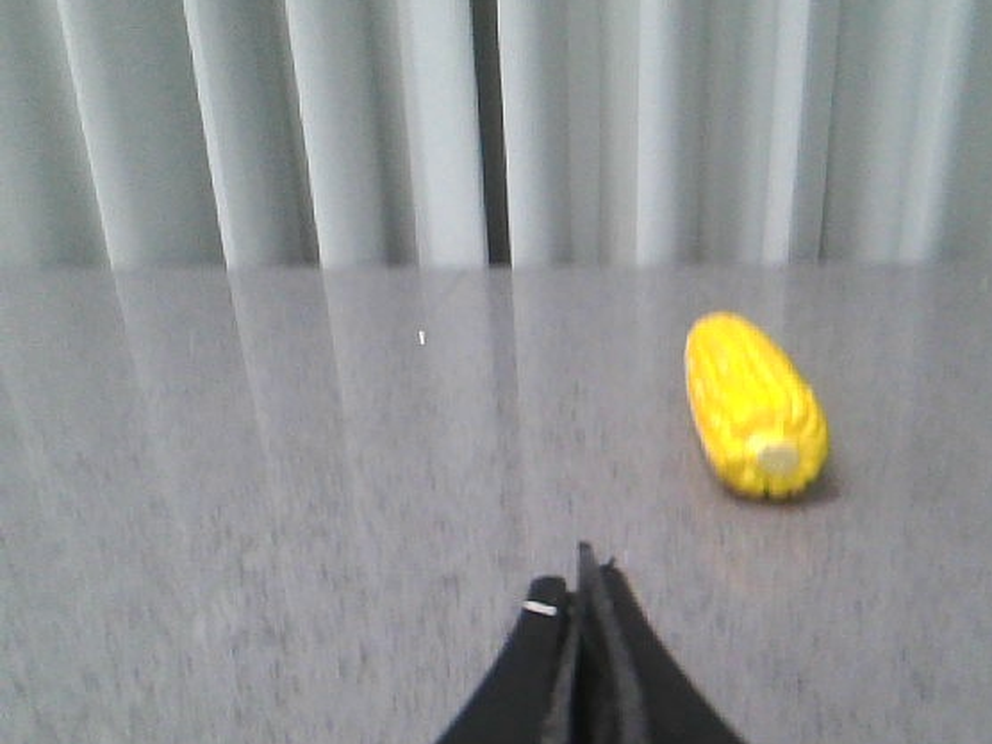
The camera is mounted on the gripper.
the corn axial distance ahead of gripper (mm): 235
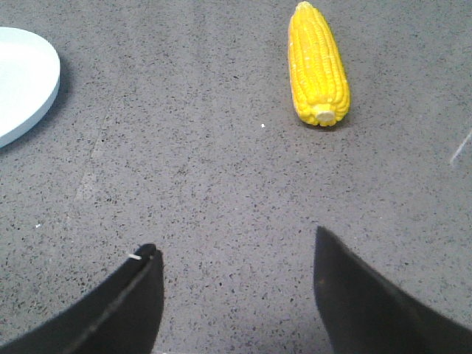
the corn axial distance ahead of gripper (mm): 235
